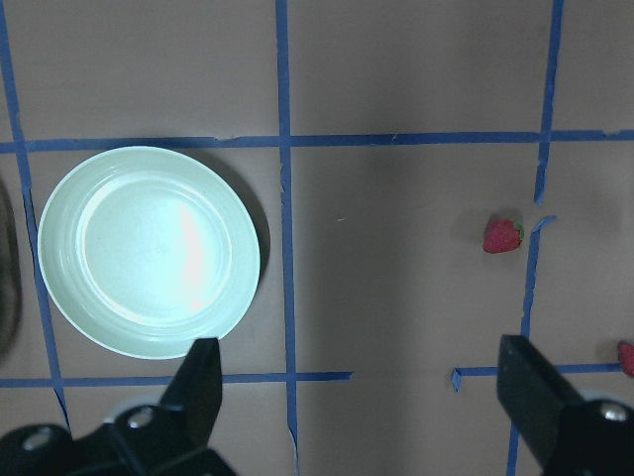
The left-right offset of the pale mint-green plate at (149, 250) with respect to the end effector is 18.5cm to the left.
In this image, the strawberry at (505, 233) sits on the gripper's right.
